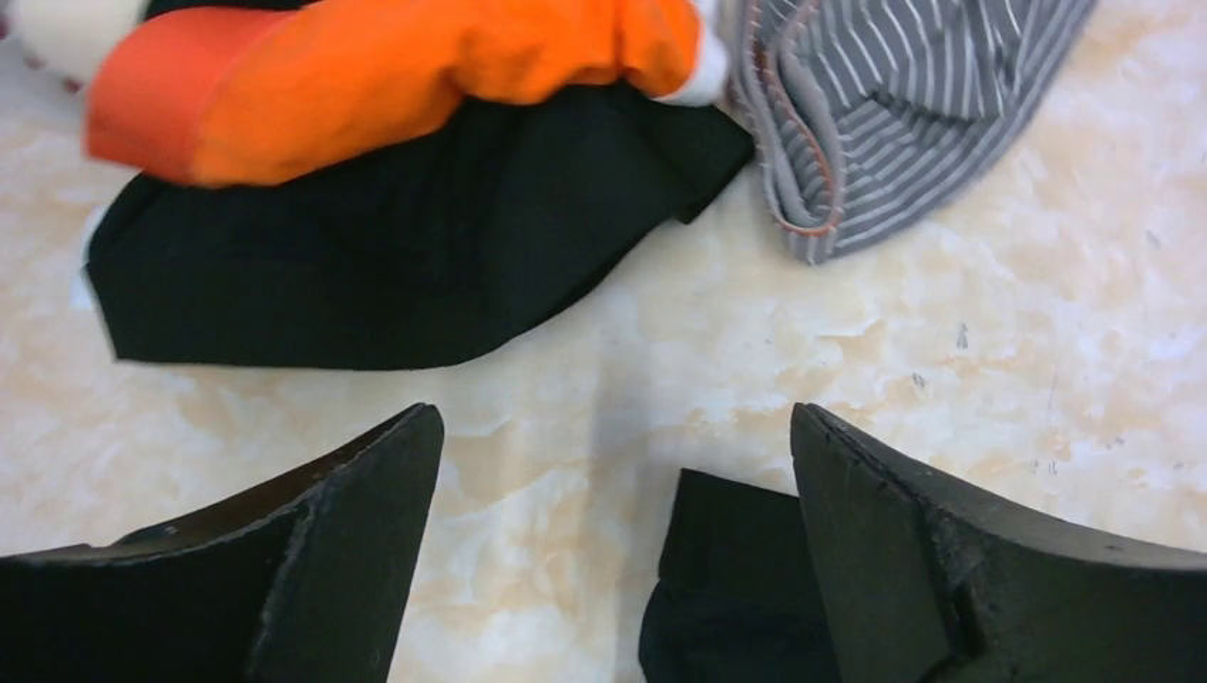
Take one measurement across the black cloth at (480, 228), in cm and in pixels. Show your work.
Physical size ≈ 24.4 cm
Edge pixels: (103, 313), (739, 170)
Apparent size = √((739 − 103)² + (313 − 170)²) = 652 px
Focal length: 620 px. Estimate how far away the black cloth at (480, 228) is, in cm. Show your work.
Distance from the camera = focal length × physical size / apparent size = 620 × 24.4 / 652 = 23.2 cm
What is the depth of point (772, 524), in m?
0.220
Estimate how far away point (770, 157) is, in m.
0.223
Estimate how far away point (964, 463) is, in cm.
23.0
